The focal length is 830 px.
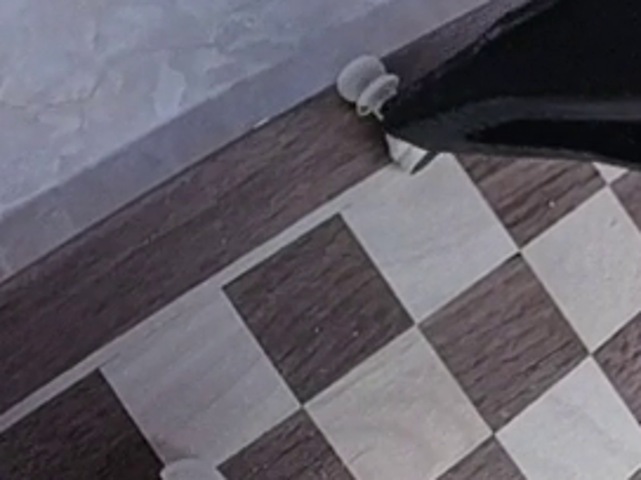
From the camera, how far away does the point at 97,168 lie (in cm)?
20.0

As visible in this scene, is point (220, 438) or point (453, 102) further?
point (220, 438)

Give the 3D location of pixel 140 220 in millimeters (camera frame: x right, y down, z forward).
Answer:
(-38, -4, 174)

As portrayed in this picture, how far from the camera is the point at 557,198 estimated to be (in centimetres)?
19.3

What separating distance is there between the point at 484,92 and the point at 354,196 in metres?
0.065

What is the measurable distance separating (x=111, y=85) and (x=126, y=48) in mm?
11

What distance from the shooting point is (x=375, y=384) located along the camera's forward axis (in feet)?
0.574

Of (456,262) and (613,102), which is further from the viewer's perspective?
(456,262)

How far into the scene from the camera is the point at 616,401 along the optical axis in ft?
0.602

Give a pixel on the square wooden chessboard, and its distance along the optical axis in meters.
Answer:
(460,427), 0.176 meters

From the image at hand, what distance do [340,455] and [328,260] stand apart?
0.042 metres

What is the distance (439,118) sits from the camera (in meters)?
0.135

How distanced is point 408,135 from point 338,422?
2.47 inches

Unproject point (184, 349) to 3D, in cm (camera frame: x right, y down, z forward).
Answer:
(-2.8, 2.2, 16.9)

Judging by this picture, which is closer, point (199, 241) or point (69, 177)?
point (199, 241)

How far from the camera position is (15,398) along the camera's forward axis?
0.527 ft

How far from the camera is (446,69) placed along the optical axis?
5.15 inches

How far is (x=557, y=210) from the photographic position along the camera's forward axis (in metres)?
0.192
